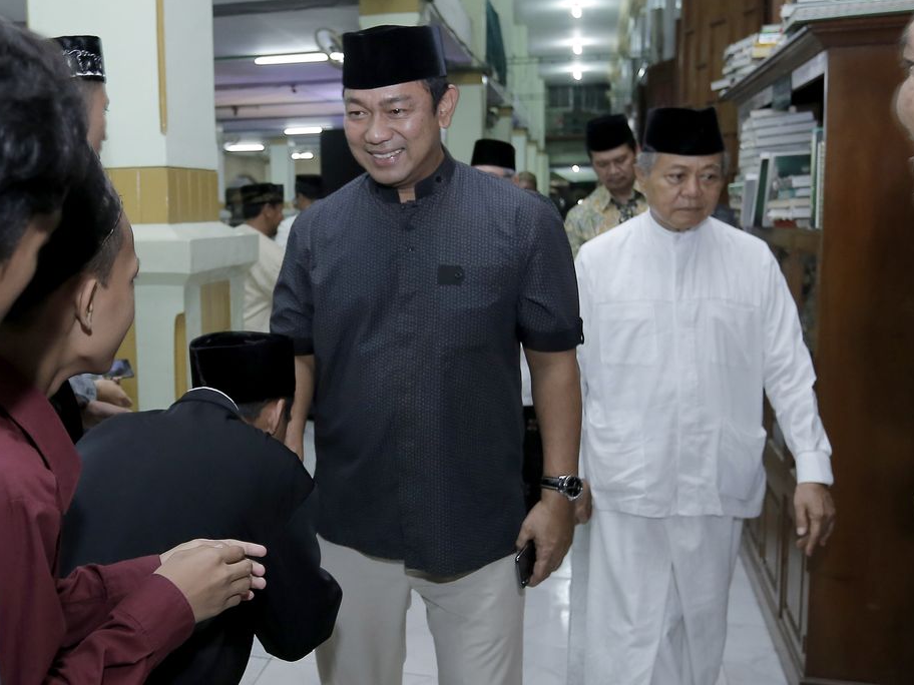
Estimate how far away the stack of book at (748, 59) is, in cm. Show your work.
Edge pixels: (710, 87), (783, 29)
Physical size ≈ 36.4 cm
Size in the image = √((783 - 710)² + (87 - 29)²) = 93 px
Focal length ≈ 820 px
Distance from the camera = focal length × physical size / size in the image = 820 × 36.4 / 93 = 320.9 cm
